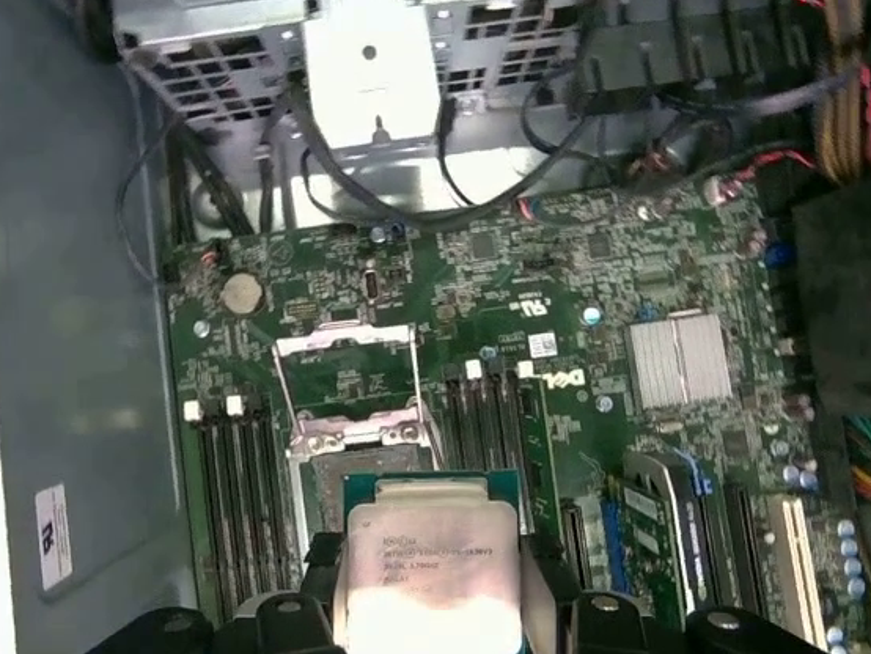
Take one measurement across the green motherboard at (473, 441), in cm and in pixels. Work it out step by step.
Actual size ≈ 30.6 cm
Edge pixels: (184, 471), (800, 408)
Apparent size = √((800 - 184)² + (471 - 408)²) = 619 px
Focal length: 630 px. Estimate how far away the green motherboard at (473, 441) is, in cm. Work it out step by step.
Distance from the camera = focal length · actual size / apparent size = 630 · 30.6 / 619 = 31.1 cm
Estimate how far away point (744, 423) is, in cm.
30.6
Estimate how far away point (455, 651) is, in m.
0.15
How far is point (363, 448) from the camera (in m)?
0.30
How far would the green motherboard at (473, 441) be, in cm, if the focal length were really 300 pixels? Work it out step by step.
Distance from the camera = focal length · actual size / apparent size = 300 · 30.6 / 619 = 14.8 cm
